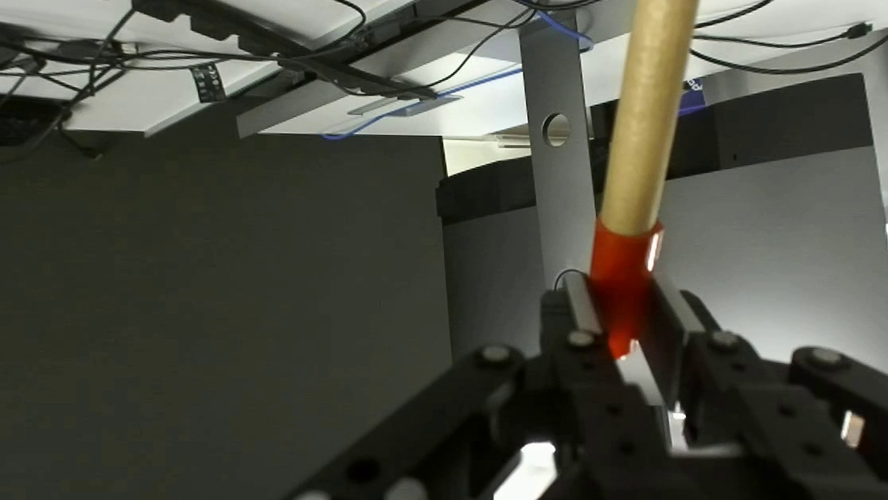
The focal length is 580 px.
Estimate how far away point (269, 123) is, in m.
1.015
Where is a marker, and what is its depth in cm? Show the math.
Location: (629, 255)
Edge pixels: (612, 149), (669, 159)
Apparent span = √((669 − 612)² + (159 − 149)²) = 58 px
Real span ≈ 1.4 cm
Distance from the camera = focal length × real span ÷ apparent span = 580 × 1.4 ÷ 58 = 14.0 cm
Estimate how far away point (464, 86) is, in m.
0.950
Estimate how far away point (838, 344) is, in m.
0.604
